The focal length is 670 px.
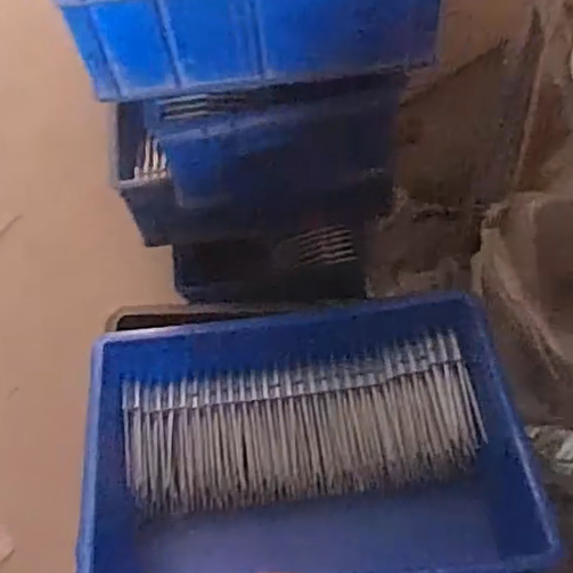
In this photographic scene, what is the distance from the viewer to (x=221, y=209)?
1.023 meters

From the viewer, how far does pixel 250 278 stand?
3.496 ft

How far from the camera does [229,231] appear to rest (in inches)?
40.81

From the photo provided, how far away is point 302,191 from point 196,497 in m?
0.512

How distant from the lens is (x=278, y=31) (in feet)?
2.474

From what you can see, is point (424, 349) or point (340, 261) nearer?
point (424, 349)

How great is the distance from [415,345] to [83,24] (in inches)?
18.53

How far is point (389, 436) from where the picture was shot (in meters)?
0.693

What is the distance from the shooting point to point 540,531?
534 mm

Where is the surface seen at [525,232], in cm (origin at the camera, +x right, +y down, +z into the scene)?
(33.2, -7.2, 94.2)

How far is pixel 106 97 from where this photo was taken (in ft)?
2.636

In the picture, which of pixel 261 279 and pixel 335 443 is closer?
pixel 335 443

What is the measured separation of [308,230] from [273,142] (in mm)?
205

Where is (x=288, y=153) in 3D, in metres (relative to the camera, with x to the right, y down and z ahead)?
(0.004, -0.187, 1.004)

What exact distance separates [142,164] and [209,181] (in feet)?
0.586

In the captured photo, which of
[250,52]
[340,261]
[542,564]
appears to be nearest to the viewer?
[542,564]

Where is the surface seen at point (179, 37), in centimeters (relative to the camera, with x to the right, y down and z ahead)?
(-11.1, -25.6, 75.3)

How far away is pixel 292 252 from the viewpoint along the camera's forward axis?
3.474 feet

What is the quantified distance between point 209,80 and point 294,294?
38.6cm

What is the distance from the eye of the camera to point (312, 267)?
1.068m

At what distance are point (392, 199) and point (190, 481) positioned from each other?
54.3cm

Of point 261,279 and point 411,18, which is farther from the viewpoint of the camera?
point 261,279

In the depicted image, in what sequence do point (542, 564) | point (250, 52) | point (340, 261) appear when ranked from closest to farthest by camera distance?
1. point (542, 564)
2. point (250, 52)
3. point (340, 261)
